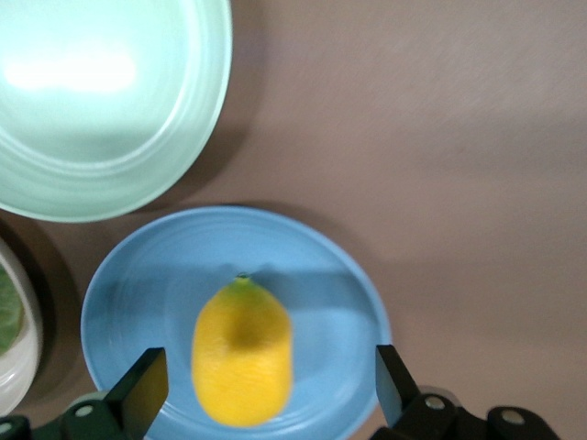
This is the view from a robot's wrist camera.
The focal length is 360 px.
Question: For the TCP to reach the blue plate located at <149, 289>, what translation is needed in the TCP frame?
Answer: left by 8.7 centimetres; up by 0.5 centimetres; forward by 7.7 centimetres

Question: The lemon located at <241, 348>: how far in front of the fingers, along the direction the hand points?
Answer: 2.1 centimetres

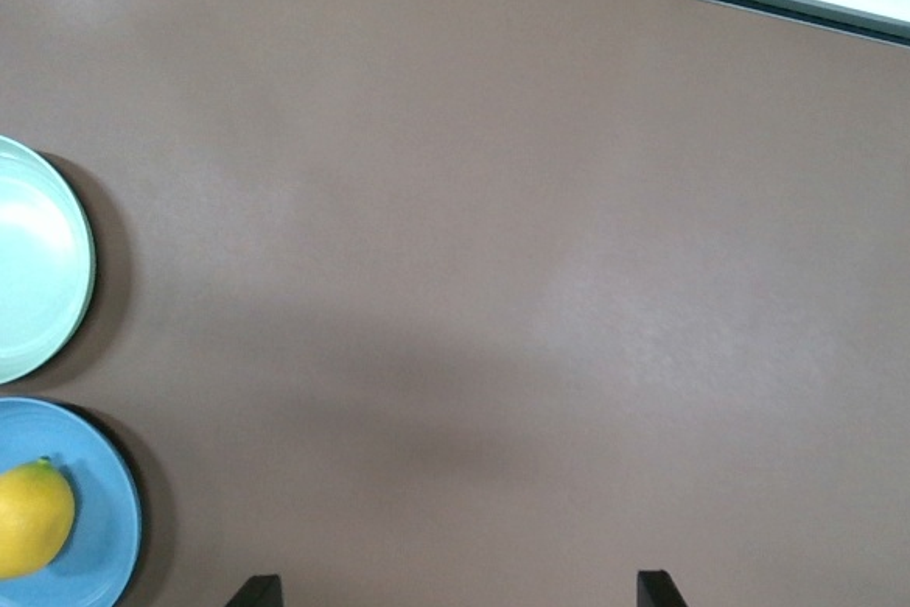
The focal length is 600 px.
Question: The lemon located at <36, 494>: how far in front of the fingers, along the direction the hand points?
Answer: 27.1 centimetres

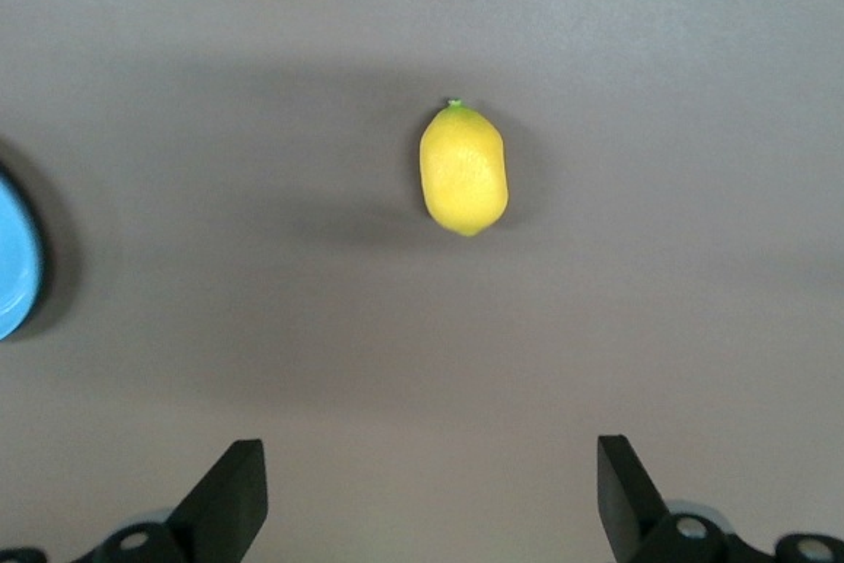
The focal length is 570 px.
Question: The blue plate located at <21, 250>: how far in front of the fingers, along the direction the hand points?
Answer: 28.8 centimetres

